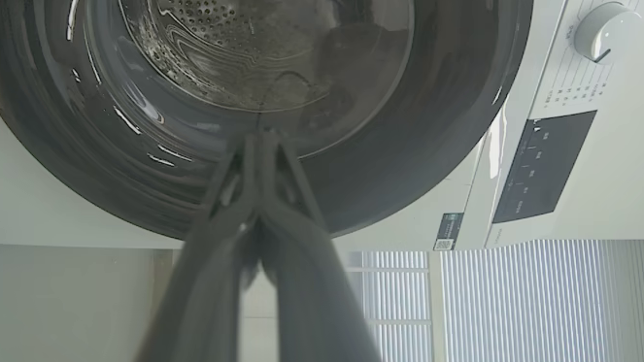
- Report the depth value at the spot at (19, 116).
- 42.9 centimeters
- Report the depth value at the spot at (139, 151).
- 49.0 centimeters
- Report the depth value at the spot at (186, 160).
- 51.3 centimeters
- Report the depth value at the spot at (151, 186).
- 50.4 centimeters
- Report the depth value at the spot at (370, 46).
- 46.0 centimeters
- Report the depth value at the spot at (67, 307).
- 108.8 centimeters
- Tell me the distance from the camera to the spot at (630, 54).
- 50.0 centimeters
